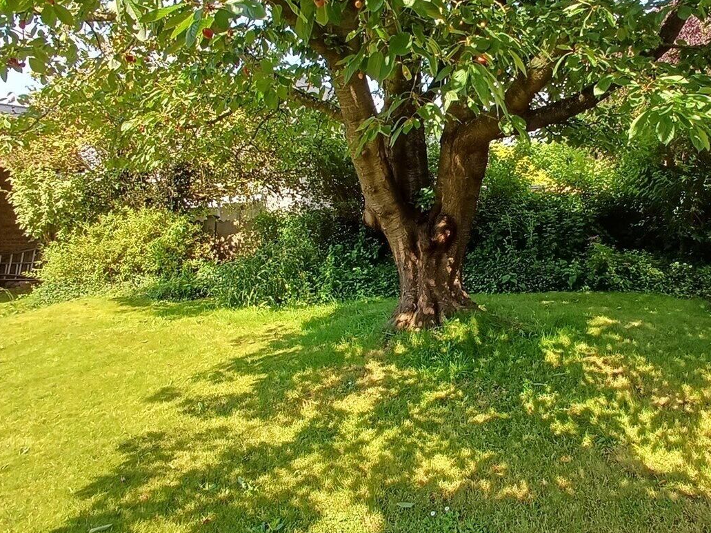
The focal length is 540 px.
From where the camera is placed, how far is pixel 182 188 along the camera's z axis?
10.8 meters

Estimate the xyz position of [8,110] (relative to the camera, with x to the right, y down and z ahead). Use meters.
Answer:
(-9.24, -4.33, 16.38)

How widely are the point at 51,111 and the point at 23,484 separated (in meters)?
6.32

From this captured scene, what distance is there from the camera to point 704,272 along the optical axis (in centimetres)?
723

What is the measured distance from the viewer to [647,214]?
8374mm

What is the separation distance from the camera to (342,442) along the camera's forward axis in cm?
381

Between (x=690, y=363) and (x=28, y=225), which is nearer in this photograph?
(x=690, y=363)

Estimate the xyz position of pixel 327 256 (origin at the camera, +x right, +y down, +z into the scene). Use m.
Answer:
(-0.35, -0.17, 8.58)

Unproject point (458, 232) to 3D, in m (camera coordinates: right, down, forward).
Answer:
(1.05, -0.35, 5.28)

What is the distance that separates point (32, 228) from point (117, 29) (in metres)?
6.62

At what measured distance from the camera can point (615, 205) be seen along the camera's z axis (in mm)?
8768

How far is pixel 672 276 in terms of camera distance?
24.4ft

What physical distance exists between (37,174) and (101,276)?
2.26 metres

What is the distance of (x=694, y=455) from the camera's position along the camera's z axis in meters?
3.13

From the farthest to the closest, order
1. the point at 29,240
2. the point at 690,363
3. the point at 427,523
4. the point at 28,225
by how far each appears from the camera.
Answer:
the point at 29,240, the point at 28,225, the point at 690,363, the point at 427,523

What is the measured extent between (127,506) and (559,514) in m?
2.38

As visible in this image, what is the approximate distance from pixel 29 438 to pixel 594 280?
682cm

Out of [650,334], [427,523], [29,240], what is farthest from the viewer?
[29,240]

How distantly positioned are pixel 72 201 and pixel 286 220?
4.14 metres

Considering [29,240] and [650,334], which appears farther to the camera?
[29,240]

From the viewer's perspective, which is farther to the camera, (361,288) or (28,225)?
(28,225)

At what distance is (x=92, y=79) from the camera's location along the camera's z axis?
5946 millimetres

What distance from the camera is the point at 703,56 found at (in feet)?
11.8
